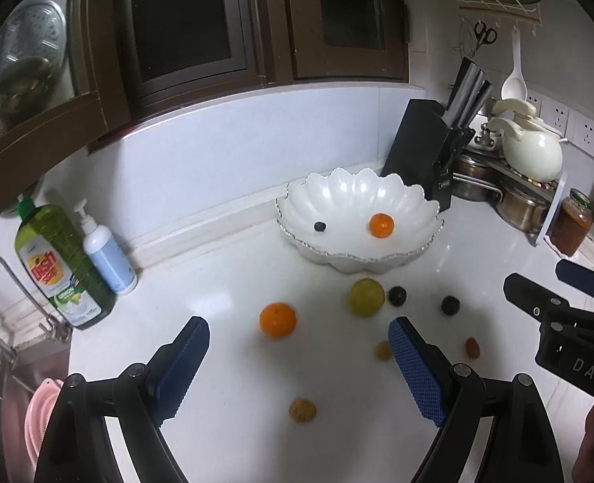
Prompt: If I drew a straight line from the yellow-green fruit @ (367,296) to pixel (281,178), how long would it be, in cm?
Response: My estimate is 30.1 centimetres.

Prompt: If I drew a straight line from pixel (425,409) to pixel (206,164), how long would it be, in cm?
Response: My estimate is 44.3 centimetres.

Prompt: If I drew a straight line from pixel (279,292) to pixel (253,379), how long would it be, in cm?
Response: My estimate is 13.7 centimetres.

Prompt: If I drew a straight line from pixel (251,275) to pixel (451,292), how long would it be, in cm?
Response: My estimate is 31.9 centimetres.

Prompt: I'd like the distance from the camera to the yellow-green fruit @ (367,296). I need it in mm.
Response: Maybe 296 millimetres.

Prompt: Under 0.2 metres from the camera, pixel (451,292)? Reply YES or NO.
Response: NO

